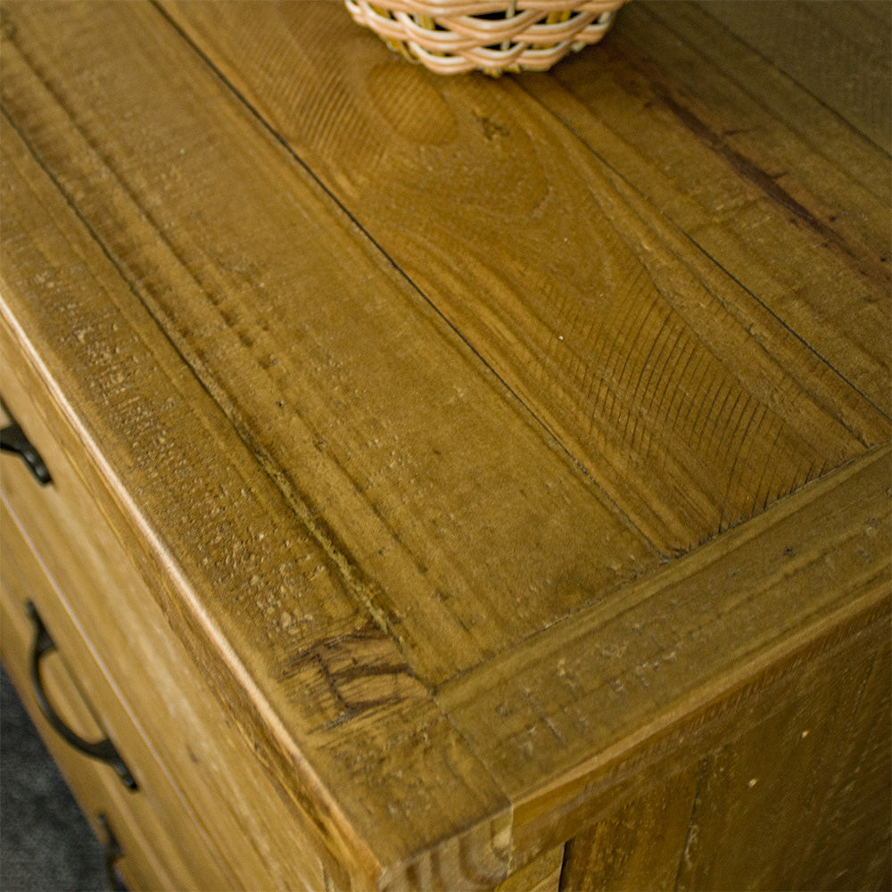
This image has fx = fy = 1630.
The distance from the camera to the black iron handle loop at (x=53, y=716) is seventy-four centimetres.
